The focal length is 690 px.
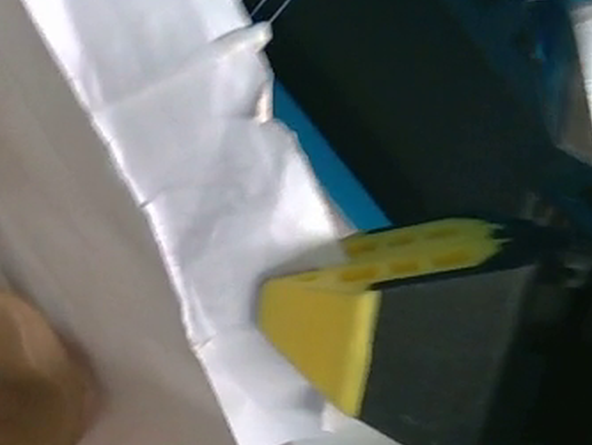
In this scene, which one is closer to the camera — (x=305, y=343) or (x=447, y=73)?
(x=305, y=343)

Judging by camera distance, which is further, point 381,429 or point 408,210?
point 408,210

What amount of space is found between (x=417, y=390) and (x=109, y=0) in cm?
12.4

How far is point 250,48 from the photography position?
0.573 feet

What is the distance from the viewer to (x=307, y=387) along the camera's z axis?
0.634ft

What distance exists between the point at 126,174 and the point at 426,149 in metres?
0.494

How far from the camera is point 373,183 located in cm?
69.5

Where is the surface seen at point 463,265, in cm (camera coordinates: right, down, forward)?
(4.0, 1.0, 17.1)

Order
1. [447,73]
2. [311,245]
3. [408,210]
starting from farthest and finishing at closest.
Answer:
[408,210] → [447,73] → [311,245]

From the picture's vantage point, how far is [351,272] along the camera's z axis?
183 millimetres

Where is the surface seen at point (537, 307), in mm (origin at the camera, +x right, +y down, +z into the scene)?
(57, 20, 170)

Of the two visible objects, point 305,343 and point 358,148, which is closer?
point 305,343

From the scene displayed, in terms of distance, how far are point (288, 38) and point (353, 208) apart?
6.88 inches

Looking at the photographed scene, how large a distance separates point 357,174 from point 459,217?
0.492 metres

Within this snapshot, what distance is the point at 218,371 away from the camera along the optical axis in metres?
0.196

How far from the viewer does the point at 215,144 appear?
0.600ft

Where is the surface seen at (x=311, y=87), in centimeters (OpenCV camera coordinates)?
(1.3, -13.0, 68.4)

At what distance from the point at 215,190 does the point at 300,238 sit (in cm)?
2.6

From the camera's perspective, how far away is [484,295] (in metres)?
0.165

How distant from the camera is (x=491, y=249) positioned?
179 millimetres

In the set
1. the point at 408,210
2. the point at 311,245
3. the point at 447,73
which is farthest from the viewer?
the point at 408,210

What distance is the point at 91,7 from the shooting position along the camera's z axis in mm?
172

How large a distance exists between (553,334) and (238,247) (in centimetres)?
8.1
